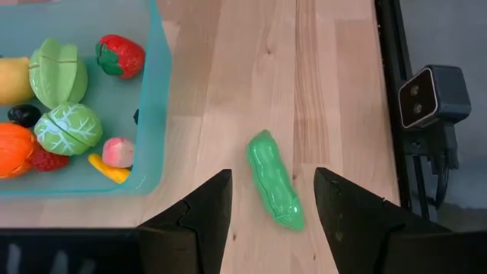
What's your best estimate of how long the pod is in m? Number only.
0.084
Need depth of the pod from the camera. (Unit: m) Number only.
0.197
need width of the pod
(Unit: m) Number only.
0.027
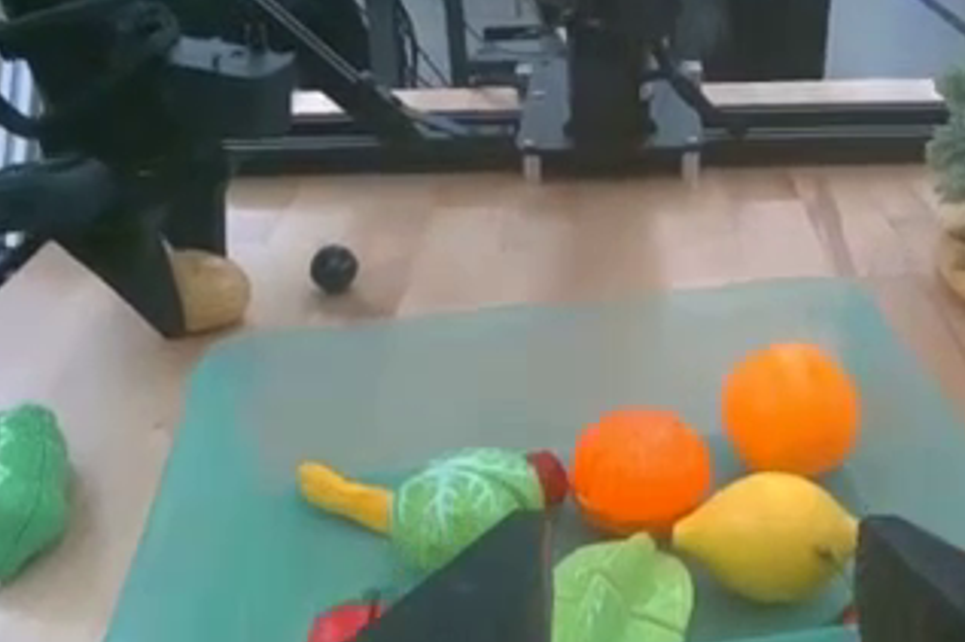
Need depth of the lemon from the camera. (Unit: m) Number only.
0.323
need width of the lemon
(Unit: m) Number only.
0.047
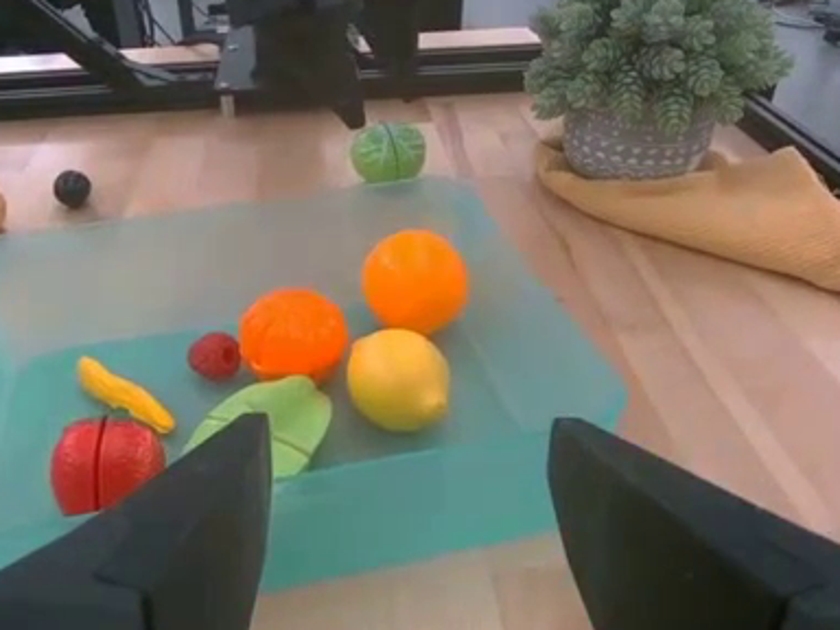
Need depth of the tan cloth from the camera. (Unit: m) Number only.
0.413
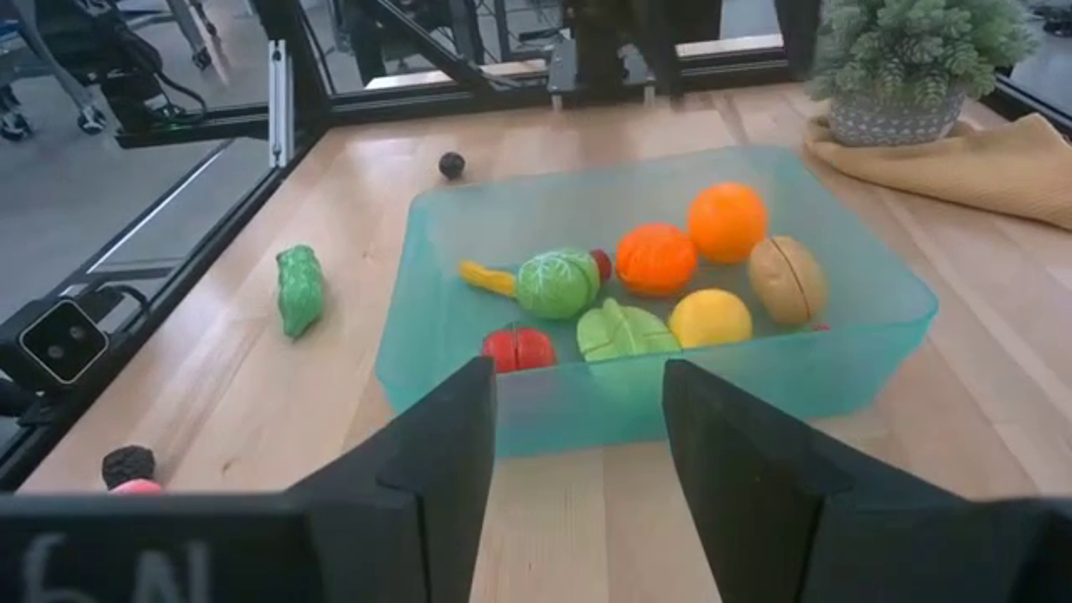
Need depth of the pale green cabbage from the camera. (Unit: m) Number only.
0.328
